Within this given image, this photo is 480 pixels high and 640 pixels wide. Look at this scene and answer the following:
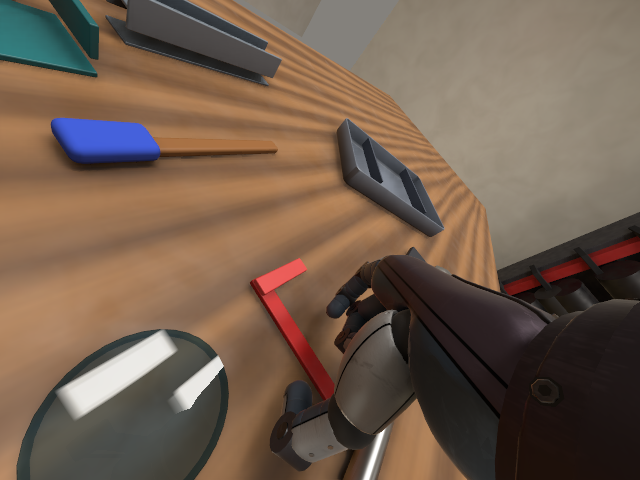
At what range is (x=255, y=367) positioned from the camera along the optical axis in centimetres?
12.9

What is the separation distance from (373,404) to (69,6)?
28.0cm

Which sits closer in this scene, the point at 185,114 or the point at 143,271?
the point at 143,271

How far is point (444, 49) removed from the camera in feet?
10.518

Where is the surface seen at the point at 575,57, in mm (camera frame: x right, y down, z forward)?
(2925, -2089, 2635)

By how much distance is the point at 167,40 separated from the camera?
0.219 m

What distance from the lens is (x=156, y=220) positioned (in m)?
0.139

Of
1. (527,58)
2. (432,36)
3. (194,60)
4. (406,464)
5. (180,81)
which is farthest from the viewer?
(432,36)

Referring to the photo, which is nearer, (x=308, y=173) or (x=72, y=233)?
(x=72, y=233)

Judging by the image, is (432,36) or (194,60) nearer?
(194,60)

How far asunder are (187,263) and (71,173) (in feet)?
0.249

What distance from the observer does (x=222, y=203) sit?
177 millimetres

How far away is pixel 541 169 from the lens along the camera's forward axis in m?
3.076

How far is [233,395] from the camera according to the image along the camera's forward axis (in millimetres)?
116

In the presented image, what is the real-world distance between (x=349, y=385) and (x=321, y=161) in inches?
11.49

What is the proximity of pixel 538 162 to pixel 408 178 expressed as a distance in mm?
3892

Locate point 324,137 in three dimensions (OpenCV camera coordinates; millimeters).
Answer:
(7, -167, 375)

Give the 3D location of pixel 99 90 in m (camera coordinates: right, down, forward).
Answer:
(-0.156, -0.106, 0.163)

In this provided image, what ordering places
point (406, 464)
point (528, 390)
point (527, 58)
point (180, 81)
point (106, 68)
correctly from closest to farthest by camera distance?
point (528, 390) < point (406, 464) < point (106, 68) < point (180, 81) < point (527, 58)

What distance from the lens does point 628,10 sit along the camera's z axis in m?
2.364

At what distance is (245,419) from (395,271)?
0.104 metres

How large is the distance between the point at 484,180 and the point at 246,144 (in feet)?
13.664

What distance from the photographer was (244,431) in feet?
0.365
